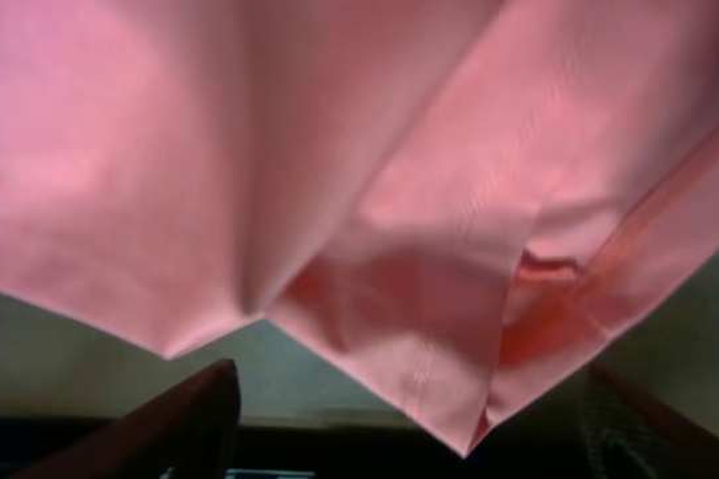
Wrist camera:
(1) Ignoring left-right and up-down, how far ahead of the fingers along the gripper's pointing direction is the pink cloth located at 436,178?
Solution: 2.7 centimeters
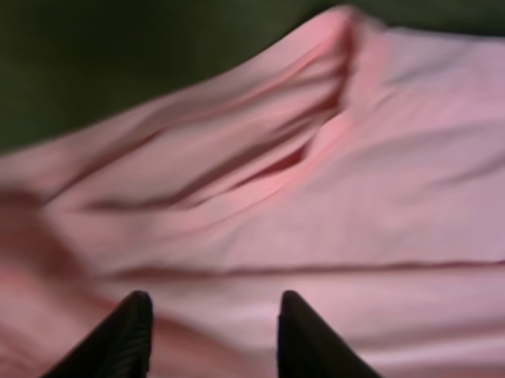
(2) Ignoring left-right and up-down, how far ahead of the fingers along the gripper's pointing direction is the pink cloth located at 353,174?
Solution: 16.4 centimeters
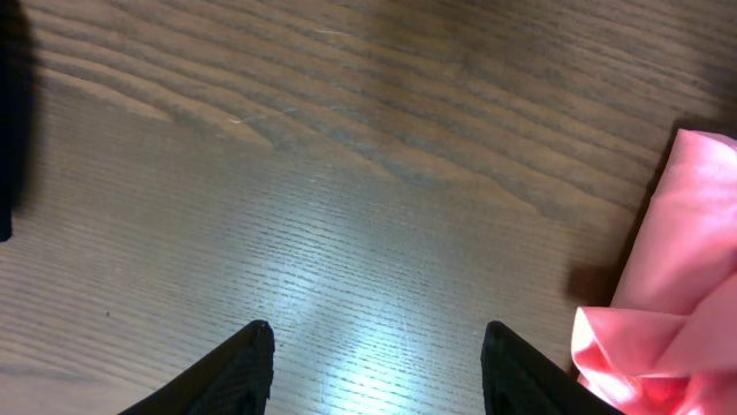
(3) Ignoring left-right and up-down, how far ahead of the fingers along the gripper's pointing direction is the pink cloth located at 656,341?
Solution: 6.8 centimeters
